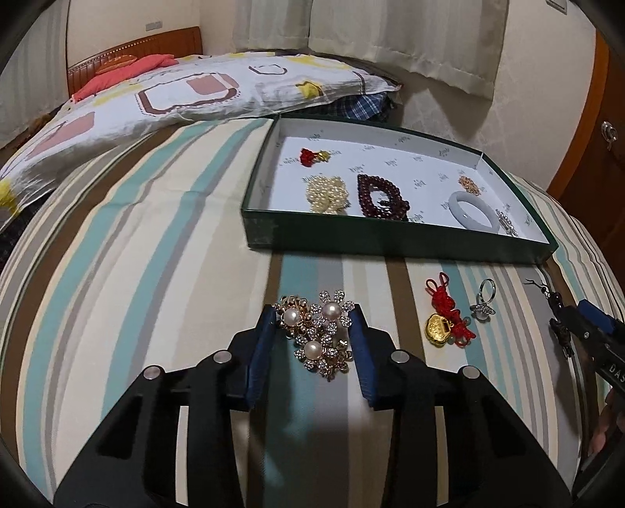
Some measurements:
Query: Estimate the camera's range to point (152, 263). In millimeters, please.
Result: Roughly 150 mm from the viewpoint.
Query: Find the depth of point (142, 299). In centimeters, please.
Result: The depth is 13.1 cm.
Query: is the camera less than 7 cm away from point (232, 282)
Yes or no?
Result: no
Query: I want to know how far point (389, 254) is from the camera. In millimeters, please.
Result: About 174 mm from the camera.
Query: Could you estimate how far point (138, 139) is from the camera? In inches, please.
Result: I'd say 12.6 in.
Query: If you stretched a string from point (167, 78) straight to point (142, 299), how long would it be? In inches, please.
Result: 32.0 in
